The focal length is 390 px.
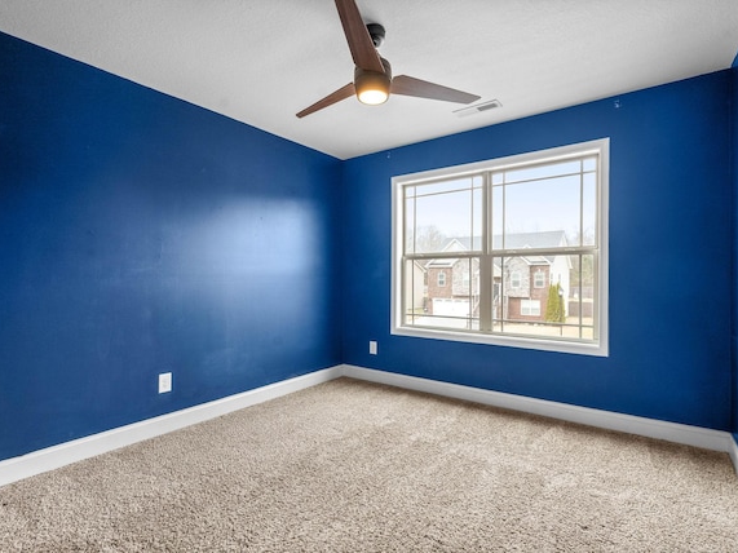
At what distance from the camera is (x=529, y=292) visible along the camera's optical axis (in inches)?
135

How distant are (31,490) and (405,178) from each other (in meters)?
3.65

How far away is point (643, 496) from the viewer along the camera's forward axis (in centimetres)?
201

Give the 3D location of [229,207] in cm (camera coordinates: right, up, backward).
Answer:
(-120, 59, -333)

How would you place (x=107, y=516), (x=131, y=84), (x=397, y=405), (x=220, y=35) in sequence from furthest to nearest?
(x=397, y=405)
(x=131, y=84)
(x=220, y=35)
(x=107, y=516)

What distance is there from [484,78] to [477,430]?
251 centimetres

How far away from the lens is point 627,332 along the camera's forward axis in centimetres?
285

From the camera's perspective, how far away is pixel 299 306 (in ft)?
13.0

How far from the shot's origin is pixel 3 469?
6.94 ft

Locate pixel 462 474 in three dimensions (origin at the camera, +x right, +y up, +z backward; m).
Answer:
(0.53, -1.14, -2.23)

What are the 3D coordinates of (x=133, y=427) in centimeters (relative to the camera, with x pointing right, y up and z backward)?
(-162, -103, -267)

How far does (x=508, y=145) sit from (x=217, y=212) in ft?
8.41

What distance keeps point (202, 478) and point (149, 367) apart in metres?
0.99

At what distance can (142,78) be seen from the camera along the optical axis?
8.73 ft

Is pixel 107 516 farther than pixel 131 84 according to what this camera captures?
No

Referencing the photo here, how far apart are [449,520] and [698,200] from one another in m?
2.58

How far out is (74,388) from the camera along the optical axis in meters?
2.40

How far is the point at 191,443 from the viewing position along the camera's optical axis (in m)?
2.65

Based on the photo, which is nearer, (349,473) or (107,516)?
(107,516)

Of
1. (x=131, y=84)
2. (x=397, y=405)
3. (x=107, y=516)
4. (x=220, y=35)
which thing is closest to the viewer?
(x=107, y=516)

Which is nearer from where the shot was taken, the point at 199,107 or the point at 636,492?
the point at 636,492

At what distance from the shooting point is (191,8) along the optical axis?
1963mm

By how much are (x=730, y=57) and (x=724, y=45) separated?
0.19 metres
